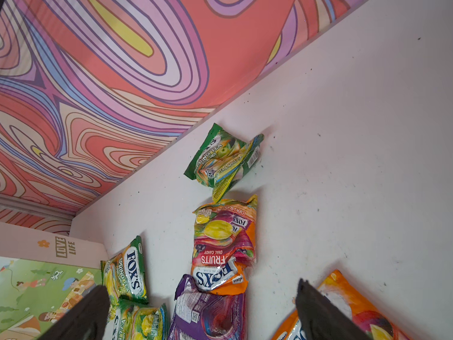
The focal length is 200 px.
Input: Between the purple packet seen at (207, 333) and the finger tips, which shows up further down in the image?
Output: The purple packet seen at (207, 333)
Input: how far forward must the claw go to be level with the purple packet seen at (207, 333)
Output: Roughly 3.6 in
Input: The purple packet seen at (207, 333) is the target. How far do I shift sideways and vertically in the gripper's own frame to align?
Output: Right by 0.5 in and down by 7.9 in
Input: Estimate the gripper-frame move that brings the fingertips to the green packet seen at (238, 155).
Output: Right by 2.7 in, down by 1.2 in and forward by 10.2 in
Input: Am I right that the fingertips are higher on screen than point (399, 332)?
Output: Yes
